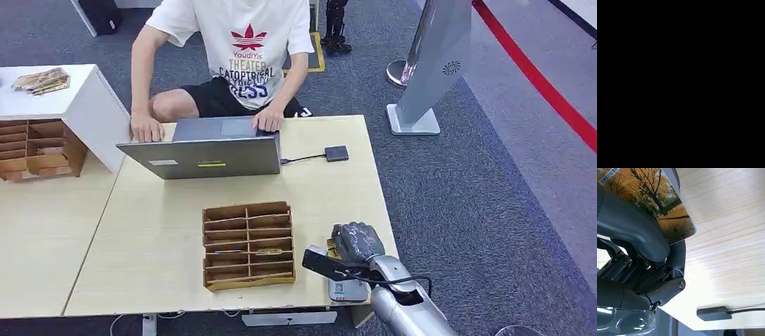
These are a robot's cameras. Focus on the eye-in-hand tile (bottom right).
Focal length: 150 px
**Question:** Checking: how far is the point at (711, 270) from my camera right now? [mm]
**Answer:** Roughly 217 mm

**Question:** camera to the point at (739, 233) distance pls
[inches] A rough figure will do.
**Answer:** Roughly 6 in

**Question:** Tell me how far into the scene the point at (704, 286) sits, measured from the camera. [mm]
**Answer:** Roughly 264 mm

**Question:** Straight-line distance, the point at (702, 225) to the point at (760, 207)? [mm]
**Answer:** Roughly 50 mm

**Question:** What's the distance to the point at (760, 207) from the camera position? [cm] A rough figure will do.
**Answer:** Roughly 13 cm

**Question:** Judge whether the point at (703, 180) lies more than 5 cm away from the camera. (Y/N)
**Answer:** Y

